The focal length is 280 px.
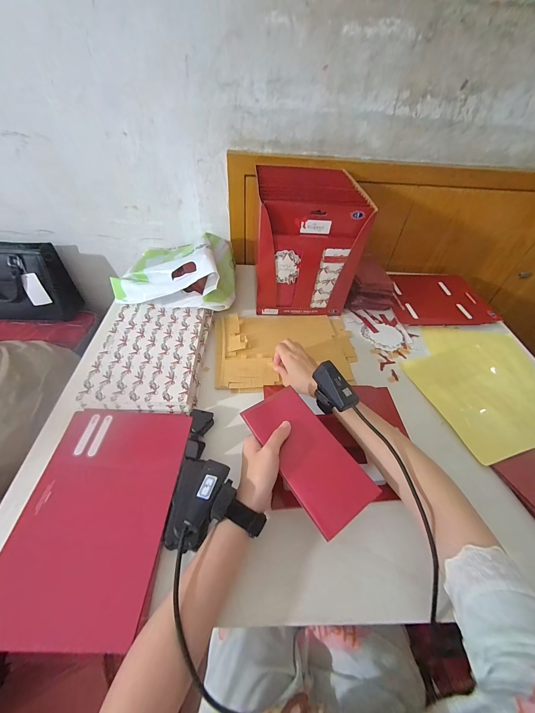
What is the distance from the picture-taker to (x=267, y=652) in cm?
37.4

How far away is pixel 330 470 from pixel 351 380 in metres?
0.229

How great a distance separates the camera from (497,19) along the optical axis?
505 mm

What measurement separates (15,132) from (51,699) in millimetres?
1117

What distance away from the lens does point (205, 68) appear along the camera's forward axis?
1.749 ft

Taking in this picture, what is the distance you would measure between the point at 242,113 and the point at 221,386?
0.572m

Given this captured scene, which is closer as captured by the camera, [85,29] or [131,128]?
[85,29]

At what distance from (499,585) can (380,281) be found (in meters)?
0.583

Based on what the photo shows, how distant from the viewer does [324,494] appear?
12.87 inches

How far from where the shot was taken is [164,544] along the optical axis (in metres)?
0.336

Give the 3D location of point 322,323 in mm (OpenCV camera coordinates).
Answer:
(125, -75, 625)

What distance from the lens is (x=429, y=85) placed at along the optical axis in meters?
0.564

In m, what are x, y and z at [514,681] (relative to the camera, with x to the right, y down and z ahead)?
(0.179, 0.235, 0.200)

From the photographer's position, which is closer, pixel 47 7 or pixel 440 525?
pixel 440 525

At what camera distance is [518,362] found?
586mm

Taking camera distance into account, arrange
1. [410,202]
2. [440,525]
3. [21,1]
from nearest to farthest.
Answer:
[440,525] < [21,1] < [410,202]

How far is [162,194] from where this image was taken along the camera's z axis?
684 mm

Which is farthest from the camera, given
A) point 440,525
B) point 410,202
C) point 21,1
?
point 410,202

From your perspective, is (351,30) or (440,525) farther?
(351,30)

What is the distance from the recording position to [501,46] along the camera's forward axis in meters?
0.529

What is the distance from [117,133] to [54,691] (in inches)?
43.23

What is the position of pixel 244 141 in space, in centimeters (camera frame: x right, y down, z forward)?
(-5.2, -48.0, 61.5)

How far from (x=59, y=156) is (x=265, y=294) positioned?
56.9cm
